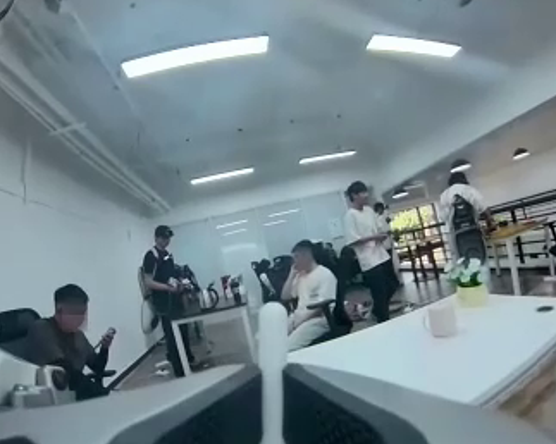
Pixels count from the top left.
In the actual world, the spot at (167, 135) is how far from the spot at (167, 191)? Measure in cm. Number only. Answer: 143.5
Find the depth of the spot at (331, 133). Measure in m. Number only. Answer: 5.930
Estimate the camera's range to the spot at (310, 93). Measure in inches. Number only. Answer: 169.2
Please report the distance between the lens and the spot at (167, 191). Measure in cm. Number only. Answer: 543.6
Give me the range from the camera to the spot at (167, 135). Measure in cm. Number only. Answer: 441.8
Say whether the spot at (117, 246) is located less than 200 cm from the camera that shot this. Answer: Nope
